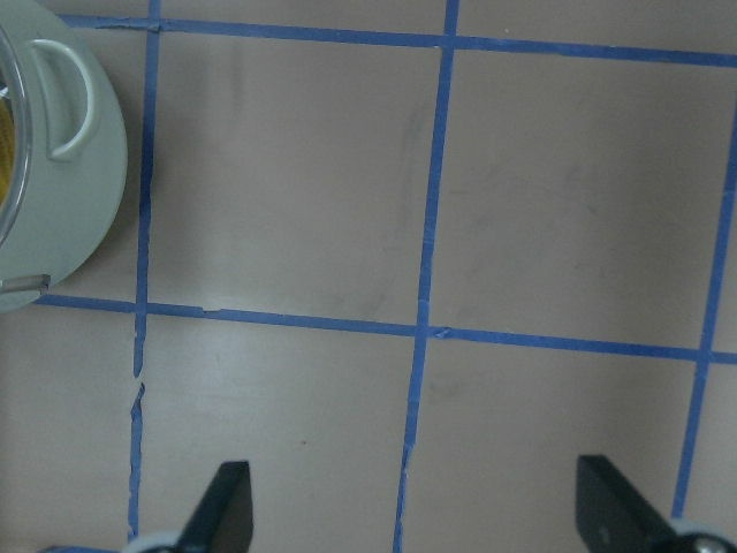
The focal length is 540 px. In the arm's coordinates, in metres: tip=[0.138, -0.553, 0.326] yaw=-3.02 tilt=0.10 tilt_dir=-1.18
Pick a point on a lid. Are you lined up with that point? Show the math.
Lid: at (14, 106)
Going straight down, the gripper lands at: (398, 341)
Error right in the image ≈ -0.236 m
Error up in the image ≈ 0.170 m
Image right, in the arm's axes = (cos(yaw), sin(yaw)) = (cos(-3.02), sin(-3.02)) = (-0.993, -0.121)
Image up, in the arm's axes = (-sin(yaw), cos(yaw)) = (0.121, -0.993)
Move = error right × image right + error up × image up = -0.236 × (-0.993, -0.121) + 0.170 × (0.121, -0.993) = (0.255, -0.140) m
New position = tip + move = (0.138, -0.553) + (0.255, -0.140) = (0.393, -0.693) m
Length of the move = √(0.255² + (-0.140)²) = 0.291 m
Lined up (within 0.02 m)? 0.291 ≥ 0.02, so no
